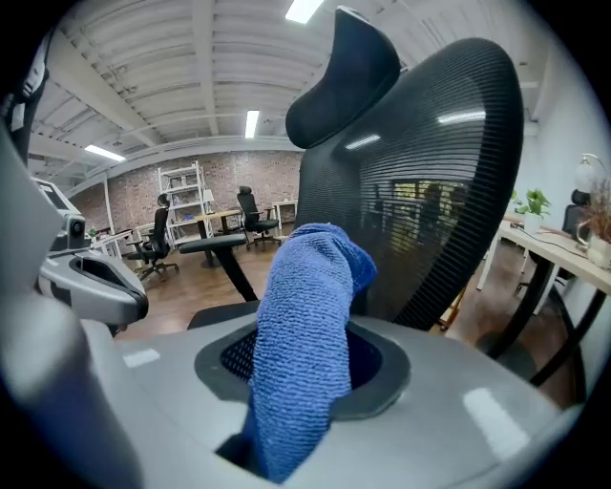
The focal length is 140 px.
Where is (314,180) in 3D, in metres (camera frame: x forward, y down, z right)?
(0.339, -0.151, 0.031)

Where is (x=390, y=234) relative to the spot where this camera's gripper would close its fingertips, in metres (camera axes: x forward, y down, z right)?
(0.038, -0.061, 0.105)

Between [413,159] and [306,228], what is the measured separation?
0.132 m

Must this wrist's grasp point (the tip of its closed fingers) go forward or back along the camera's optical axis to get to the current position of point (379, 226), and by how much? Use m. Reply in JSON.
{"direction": "forward", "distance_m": 0.052}

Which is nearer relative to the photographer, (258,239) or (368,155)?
(368,155)

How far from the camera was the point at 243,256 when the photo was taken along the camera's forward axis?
93.82 inches

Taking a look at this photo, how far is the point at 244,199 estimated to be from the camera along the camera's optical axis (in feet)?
8.046

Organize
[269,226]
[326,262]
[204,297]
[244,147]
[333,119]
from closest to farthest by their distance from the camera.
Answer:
[326,262], [333,119], [204,297], [269,226], [244,147]

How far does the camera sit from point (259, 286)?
1495 millimetres

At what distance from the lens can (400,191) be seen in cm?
13.3

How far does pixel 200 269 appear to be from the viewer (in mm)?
1953

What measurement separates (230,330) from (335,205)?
236mm

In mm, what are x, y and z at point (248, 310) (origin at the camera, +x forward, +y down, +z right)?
(490, 260, -199)

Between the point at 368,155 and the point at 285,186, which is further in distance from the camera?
the point at 285,186

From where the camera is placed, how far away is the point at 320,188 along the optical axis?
31.0 cm

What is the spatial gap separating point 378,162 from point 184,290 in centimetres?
211.1

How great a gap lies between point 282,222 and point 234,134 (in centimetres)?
286.6

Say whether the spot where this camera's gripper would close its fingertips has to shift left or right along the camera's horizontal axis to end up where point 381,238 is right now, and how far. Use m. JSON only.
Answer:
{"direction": "right", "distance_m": 0.100}

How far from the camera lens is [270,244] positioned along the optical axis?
2904mm

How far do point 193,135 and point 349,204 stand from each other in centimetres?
448.1

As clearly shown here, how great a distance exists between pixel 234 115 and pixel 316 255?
12.600ft

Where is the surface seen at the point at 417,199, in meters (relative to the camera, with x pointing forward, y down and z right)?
(0.116, -0.041, 0.113)

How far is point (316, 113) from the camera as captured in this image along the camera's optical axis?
0.248m

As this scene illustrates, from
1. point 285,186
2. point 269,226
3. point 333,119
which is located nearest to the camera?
point 333,119

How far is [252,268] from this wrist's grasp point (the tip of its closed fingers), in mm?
1953

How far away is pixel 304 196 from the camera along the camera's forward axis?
1.330 feet

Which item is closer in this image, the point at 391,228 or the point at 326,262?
the point at 326,262
